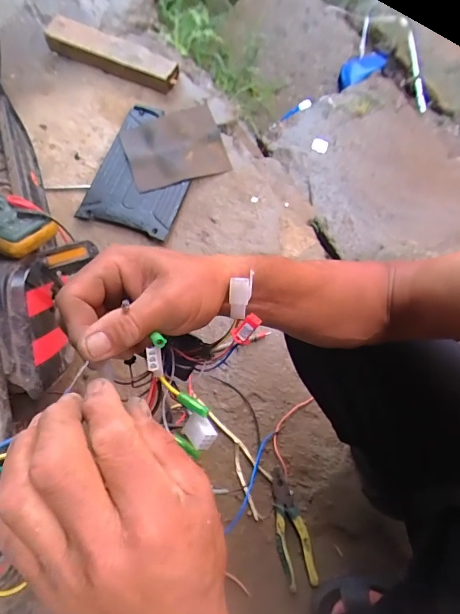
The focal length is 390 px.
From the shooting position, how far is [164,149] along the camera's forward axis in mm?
963

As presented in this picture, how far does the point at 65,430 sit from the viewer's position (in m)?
0.192

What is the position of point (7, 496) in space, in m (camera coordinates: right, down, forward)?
(-0.100, 0.085, 0.177)

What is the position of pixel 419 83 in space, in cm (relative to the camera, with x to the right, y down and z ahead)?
(60.9, -71.8, 126.4)

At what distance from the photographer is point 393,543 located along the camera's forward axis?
2.302 ft

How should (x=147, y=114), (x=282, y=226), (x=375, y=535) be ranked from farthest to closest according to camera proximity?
(x=147, y=114) → (x=282, y=226) → (x=375, y=535)

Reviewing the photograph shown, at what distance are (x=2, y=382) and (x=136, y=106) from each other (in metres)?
0.942

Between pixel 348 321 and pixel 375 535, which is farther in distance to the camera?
pixel 375 535

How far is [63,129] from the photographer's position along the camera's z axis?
104.6cm

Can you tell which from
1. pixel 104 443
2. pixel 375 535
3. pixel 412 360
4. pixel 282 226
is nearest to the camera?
pixel 104 443

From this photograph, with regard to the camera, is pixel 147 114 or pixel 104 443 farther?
pixel 147 114

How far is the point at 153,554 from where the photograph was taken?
6.98 inches

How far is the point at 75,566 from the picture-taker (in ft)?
0.581

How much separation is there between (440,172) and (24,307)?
1.229 meters

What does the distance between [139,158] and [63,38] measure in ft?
1.554

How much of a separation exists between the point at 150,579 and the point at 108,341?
0.409 feet

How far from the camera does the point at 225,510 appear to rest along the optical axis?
2.373ft

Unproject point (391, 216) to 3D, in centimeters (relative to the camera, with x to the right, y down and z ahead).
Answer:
(47.5, -26.6, 116.0)

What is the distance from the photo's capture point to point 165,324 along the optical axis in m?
0.252

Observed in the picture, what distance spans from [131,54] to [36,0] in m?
0.457

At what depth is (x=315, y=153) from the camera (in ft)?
3.910

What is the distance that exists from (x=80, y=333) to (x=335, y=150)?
1.155 meters

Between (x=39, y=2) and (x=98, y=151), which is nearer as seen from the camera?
(x=98, y=151)
